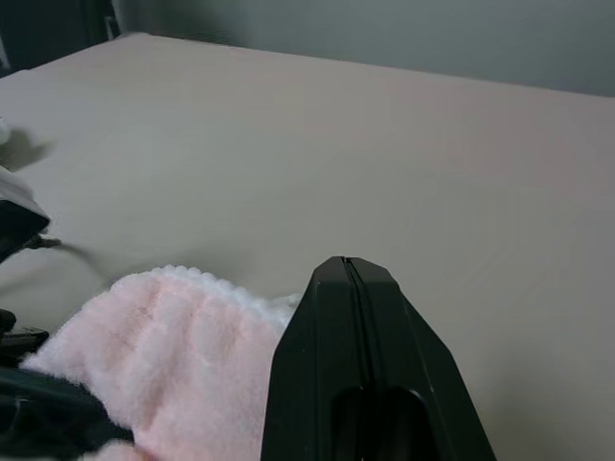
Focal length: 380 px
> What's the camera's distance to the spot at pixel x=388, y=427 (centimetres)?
The spot at pixel x=388, y=427 sits about 6.0 centimetres away.
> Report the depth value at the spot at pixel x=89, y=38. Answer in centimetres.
It's 82.4 centimetres away.
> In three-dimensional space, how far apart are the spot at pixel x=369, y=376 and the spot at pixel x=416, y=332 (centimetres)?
Around 1.2 centimetres.
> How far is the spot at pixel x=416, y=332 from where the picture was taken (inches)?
Around 2.6 inches.
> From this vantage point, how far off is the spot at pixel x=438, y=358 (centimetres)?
6.3 centimetres, roughly.
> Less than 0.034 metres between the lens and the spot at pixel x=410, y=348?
No.
